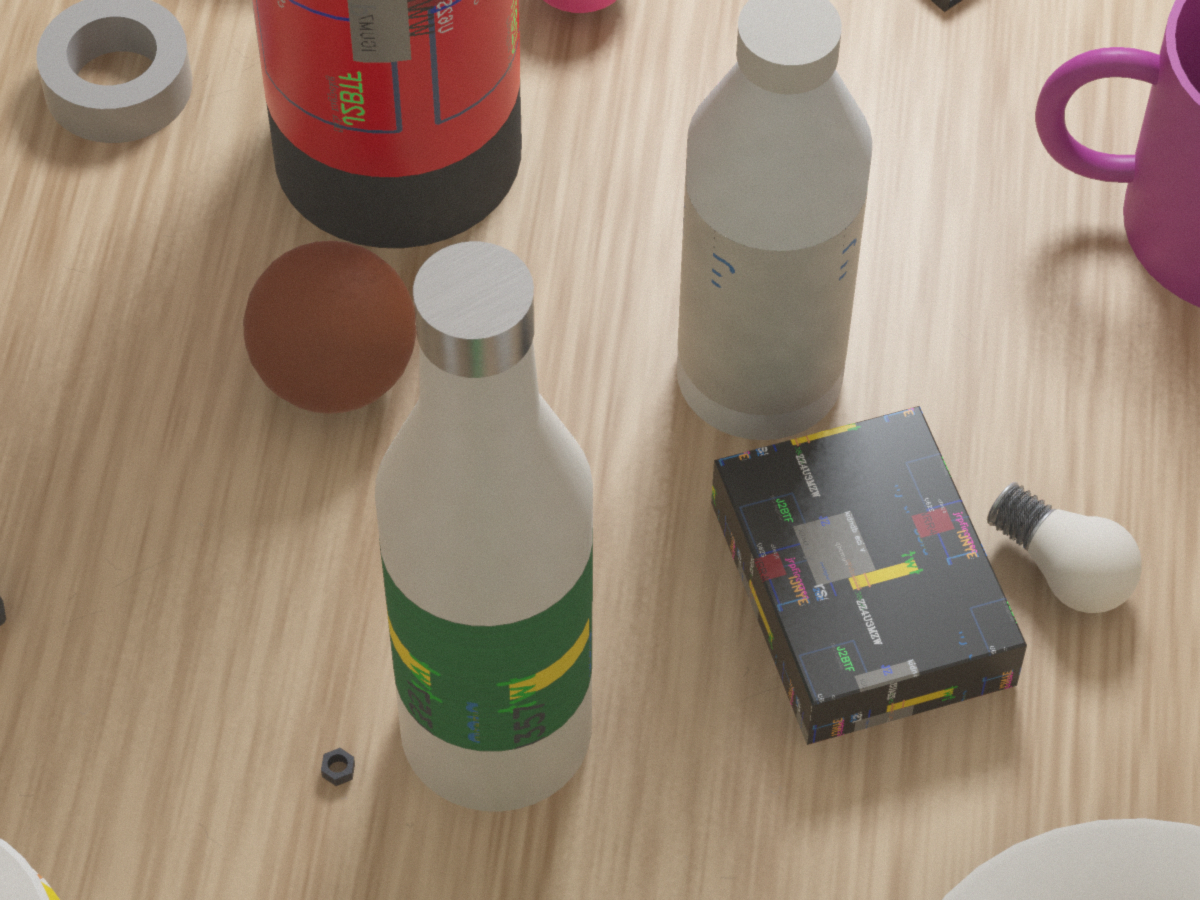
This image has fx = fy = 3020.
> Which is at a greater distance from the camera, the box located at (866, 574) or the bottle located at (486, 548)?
the box
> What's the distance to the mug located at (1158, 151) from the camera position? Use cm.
approximately 100.0 centimetres
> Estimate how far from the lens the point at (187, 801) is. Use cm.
approximately 93.0 centimetres
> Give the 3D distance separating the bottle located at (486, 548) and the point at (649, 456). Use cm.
approximately 20.1 centimetres
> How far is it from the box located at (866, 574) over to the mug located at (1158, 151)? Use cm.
approximately 18.1 centimetres
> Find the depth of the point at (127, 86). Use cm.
approximately 106.0 centimetres
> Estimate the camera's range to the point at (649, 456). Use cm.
approximately 99.9 centimetres
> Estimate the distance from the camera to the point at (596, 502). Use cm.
approximately 98.9 centimetres
